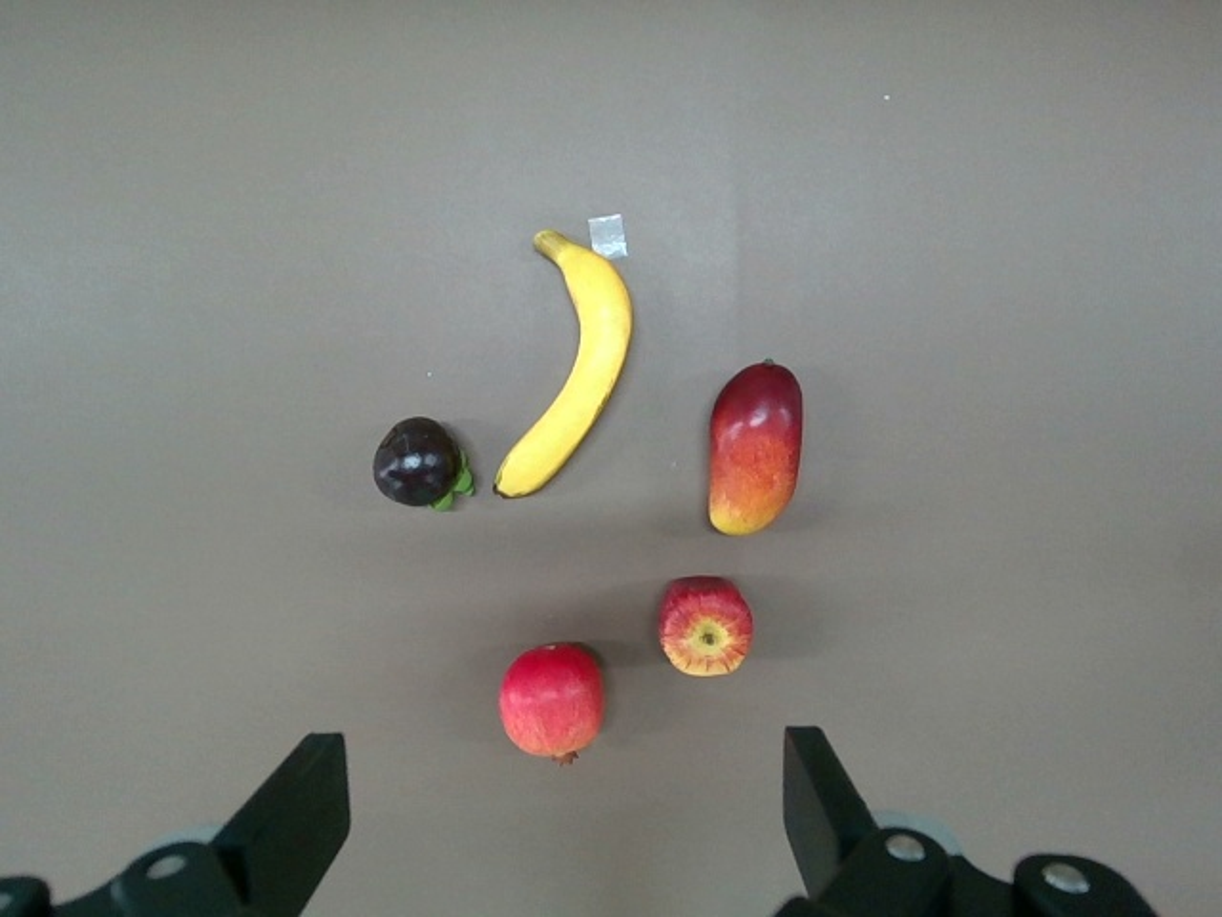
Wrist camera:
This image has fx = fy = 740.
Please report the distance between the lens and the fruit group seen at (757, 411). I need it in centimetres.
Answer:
Approximately 49.1 centimetres.
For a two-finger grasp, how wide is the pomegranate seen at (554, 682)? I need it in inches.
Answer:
Around 2.9 inches across.
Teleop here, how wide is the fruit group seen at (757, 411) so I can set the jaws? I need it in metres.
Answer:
0.060 metres or so.
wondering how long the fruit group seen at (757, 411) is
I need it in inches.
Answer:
Roughly 4.6 inches.
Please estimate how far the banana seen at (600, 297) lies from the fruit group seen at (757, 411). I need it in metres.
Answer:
~0.132 metres
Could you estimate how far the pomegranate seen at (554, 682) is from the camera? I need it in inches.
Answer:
It's 20.4 inches away.
